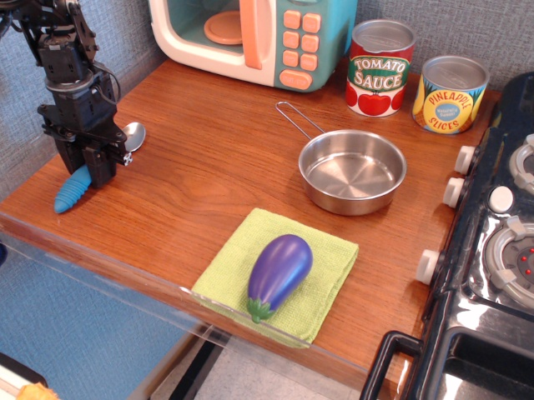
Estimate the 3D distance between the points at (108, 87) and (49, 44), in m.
0.07
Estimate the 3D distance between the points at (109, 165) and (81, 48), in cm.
11.6
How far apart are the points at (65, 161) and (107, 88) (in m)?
0.09
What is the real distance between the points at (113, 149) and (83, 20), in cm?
11.4
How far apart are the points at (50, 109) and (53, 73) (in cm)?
7.3
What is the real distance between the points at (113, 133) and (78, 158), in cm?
6.6
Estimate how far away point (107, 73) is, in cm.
45.8
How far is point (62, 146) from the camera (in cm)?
47.8
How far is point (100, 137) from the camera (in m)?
0.45
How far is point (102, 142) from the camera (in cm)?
46.3
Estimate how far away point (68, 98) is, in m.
0.44
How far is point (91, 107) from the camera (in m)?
0.45
